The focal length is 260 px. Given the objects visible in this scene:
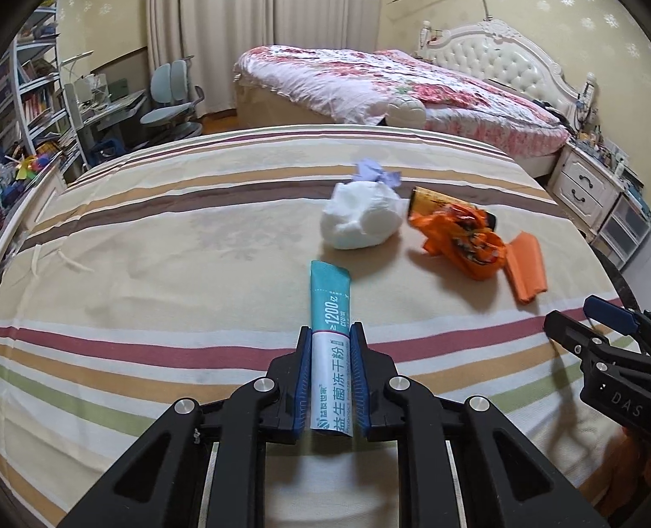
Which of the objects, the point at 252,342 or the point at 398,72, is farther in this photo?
the point at 398,72

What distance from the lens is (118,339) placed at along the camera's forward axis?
0.377 feet

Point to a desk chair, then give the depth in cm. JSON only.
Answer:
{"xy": [173, 98], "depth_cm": 162.6}

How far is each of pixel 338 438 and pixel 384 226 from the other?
0.369 feet

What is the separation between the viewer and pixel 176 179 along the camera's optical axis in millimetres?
232

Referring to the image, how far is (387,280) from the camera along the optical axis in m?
0.150

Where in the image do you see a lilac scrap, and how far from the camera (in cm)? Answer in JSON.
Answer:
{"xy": [376, 173], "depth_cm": 19.9}

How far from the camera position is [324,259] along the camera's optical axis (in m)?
0.160

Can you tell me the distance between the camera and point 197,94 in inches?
65.32

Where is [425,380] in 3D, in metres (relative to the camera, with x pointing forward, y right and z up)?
(0.109, 0.047, -0.055)

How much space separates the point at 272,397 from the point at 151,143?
2.553 m

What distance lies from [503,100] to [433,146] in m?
1.293

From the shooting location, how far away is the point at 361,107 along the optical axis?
20.57 inches

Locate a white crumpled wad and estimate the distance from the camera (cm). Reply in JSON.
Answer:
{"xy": [361, 218], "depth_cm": 14.0}

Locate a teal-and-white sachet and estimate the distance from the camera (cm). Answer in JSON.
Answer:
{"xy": [329, 325], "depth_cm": 11.5}

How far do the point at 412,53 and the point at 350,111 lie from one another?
2.752m

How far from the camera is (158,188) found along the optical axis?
8.81 inches

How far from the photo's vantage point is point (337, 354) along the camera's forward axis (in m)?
0.104

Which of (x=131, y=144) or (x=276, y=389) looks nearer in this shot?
(x=276, y=389)

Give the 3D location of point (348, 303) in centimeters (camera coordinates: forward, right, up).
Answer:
(13.4, 1.2, -2.1)

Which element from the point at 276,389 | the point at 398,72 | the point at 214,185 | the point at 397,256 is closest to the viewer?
the point at 276,389
